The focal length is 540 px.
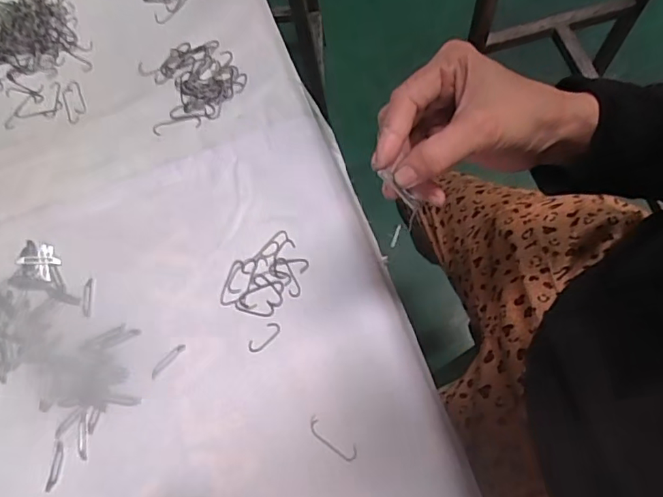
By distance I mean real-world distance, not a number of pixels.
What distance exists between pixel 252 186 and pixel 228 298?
10.5cm

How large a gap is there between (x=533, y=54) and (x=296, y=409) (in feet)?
3.148

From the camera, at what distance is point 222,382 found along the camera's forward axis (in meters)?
0.438

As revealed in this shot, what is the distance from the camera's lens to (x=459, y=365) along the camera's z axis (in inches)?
33.25

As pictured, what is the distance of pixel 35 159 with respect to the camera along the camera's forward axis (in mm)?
522

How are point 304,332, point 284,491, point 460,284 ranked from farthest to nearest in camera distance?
1. point 460,284
2. point 304,332
3. point 284,491

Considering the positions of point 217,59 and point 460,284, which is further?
point 460,284

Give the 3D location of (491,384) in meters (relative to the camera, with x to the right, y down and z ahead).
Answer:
(0.152, 0.127, 0.500)

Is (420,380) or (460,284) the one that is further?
(460,284)

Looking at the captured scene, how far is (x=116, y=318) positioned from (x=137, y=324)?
1.9 cm

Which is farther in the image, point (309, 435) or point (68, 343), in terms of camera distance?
point (68, 343)

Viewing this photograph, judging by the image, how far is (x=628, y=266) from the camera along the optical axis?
322 millimetres

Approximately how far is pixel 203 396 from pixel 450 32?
1.542m

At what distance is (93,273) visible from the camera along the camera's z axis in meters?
0.478

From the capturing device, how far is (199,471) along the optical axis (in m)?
0.415

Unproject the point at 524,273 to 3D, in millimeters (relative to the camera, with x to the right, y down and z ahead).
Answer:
(183, 23, 493)

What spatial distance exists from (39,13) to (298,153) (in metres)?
0.329

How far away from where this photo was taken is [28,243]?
49.2cm

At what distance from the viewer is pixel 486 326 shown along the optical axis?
529mm

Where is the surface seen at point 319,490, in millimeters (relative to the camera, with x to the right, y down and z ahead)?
(-7, 174, 400)

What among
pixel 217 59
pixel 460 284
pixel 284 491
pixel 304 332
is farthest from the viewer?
pixel 460 284

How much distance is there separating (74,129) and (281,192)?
0.215 m

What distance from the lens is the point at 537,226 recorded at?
0.519m
